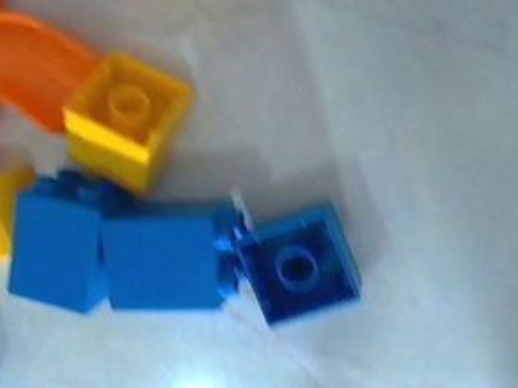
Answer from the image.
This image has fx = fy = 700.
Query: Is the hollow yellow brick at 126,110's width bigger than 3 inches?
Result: Nope
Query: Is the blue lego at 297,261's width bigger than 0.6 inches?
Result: Yep
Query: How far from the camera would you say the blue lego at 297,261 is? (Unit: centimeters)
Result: 22.7 centimeters
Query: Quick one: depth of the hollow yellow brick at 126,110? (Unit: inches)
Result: 9.4 inches
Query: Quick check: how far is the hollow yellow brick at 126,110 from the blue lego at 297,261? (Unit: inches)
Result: 3.0 inches
